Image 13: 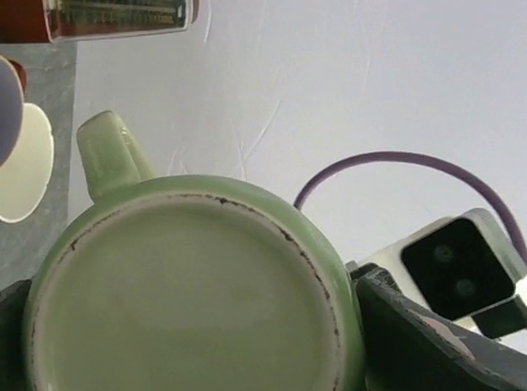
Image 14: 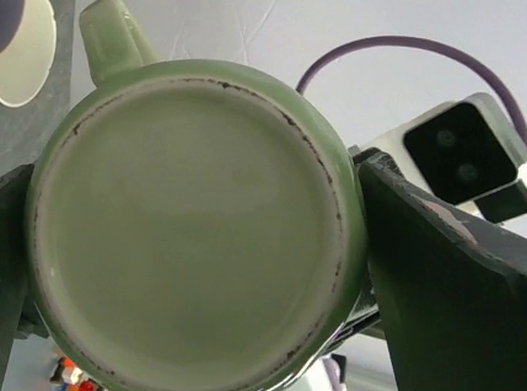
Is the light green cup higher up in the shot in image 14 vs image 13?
Yes.
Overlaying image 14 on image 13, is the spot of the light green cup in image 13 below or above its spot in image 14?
Below.
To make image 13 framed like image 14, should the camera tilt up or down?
Down.
